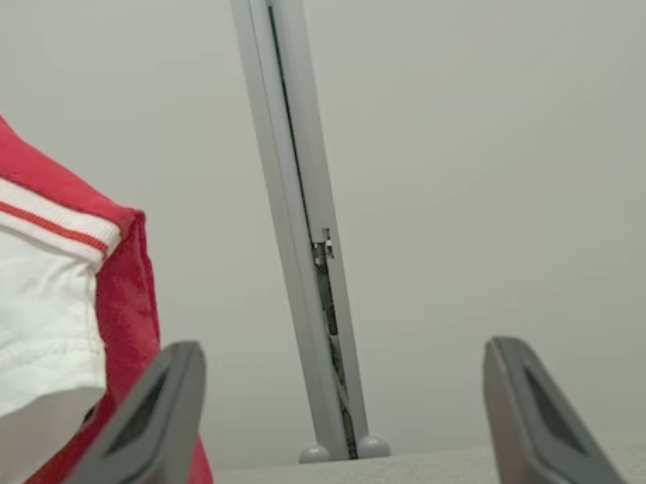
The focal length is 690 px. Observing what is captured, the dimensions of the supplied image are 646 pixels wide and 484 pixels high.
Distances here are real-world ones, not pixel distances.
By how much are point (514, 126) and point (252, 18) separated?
0.293 m

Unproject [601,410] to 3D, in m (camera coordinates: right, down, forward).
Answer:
(0.308, 0.188, 0.763)

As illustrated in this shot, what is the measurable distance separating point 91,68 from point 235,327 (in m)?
0.318

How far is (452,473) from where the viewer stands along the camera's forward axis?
0.471 meters

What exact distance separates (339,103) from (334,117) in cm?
1.5

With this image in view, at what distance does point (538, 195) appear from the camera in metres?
0.726

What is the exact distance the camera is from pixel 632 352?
0.750 m

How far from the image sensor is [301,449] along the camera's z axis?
79.8 centimetres

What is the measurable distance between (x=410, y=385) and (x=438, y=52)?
1.196 feet

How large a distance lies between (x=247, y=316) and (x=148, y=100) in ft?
0.843

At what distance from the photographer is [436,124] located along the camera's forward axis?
72.3 cm

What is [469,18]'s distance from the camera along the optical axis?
2.290 ft

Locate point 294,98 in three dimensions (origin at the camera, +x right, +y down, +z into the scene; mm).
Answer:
(-32, -150, 733)

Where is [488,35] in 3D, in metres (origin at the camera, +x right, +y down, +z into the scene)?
(0.166, -0.209, 0.700)

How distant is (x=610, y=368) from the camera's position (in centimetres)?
75.6

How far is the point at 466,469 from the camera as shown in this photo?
473mm

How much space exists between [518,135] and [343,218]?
0.203 meters

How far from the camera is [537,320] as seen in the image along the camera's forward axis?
751 millimetres

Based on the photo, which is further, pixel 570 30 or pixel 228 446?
pixel 228 446
